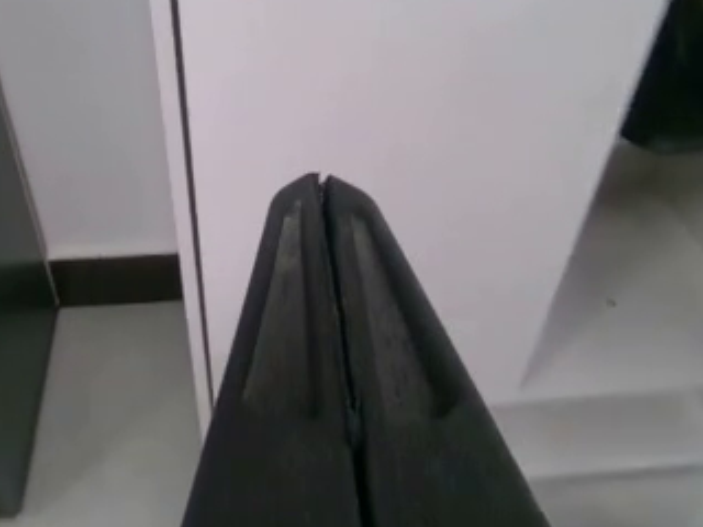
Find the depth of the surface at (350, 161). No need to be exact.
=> roughly 39 cm
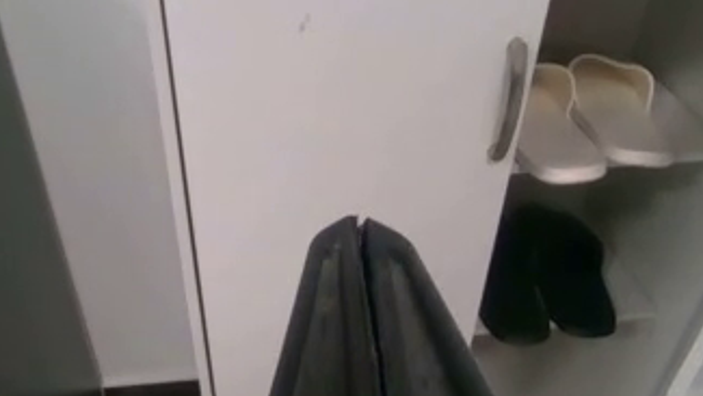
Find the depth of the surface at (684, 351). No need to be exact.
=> roughly 70 cm
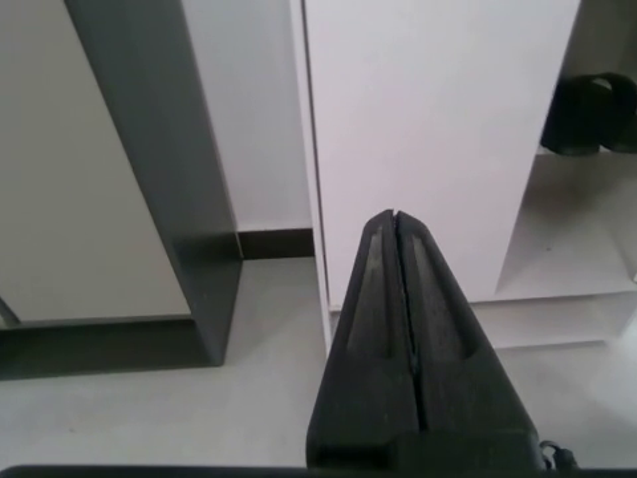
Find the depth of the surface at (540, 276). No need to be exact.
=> roughly 63 cm
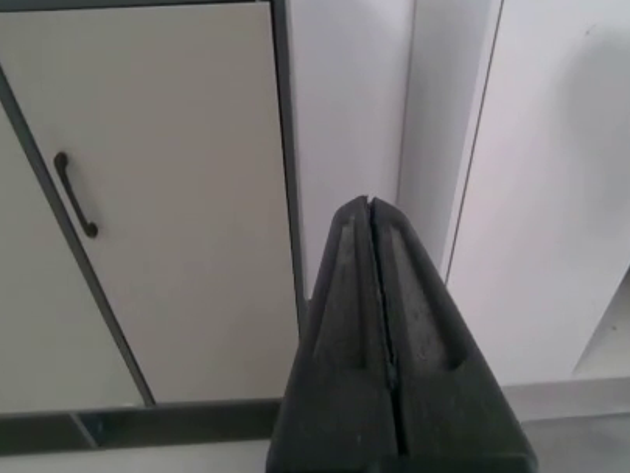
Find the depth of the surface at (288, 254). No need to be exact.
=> roughly 57 cm
